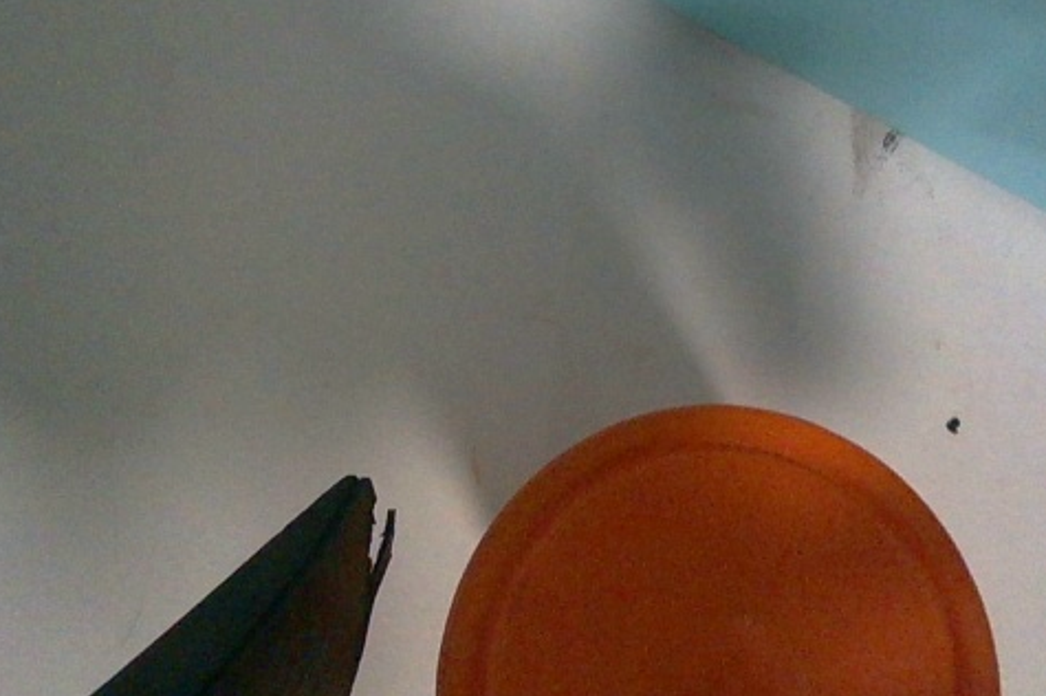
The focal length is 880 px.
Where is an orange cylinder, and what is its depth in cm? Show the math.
Pixel: (721, 622)
Endpoints: (452, 605), (983, 605)
Span in the image = 983 - 452 = 531 px
True span ≈ 4.5 cm
Distance from the camera = focal length × true span / span in the image = 880 × 4.5 / 531 = 7.5 cm
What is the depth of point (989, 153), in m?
0.158
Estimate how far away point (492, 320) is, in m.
0.159
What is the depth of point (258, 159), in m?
0.163
